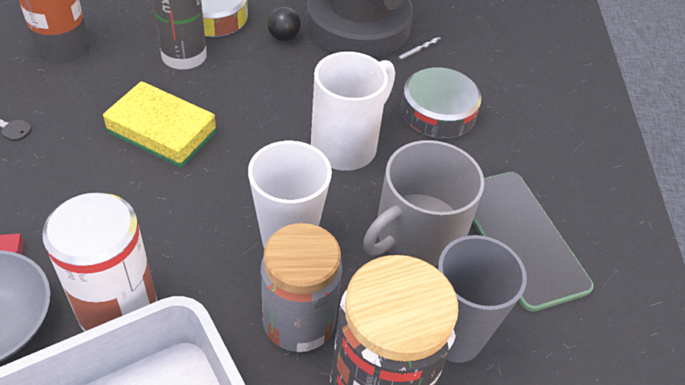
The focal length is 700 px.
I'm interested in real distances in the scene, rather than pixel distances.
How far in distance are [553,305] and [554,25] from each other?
43.5 centimetres

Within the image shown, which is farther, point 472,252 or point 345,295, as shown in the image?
point 472,252

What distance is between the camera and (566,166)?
0.75 metres

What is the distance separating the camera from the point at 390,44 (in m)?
0.83

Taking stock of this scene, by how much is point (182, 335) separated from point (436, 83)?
386 mm

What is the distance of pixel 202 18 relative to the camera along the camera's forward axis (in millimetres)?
777

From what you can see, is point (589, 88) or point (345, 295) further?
point (589, 88)

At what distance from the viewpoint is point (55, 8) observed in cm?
74.3

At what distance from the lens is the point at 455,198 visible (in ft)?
2.23

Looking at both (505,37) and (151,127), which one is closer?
(151,127)

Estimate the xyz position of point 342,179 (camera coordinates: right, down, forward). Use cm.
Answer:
(0.0, -1.3, 71.3)

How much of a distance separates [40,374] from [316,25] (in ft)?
1.63

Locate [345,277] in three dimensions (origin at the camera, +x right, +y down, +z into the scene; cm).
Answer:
(0.2, 7.8, 63.7)

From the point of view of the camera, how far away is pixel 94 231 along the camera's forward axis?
502 mm

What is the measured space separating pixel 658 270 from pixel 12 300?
0.59m

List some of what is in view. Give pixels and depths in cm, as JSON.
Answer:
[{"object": "cup", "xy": [482, 284], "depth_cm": 57.8}, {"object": "jar", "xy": [300, 286], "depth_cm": 50.7}, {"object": "phone", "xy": [531, 241], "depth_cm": 66.8}, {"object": "mug", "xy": [349, 118], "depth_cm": 66.3}]

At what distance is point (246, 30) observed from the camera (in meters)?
0.86

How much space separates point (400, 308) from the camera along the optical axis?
449mm
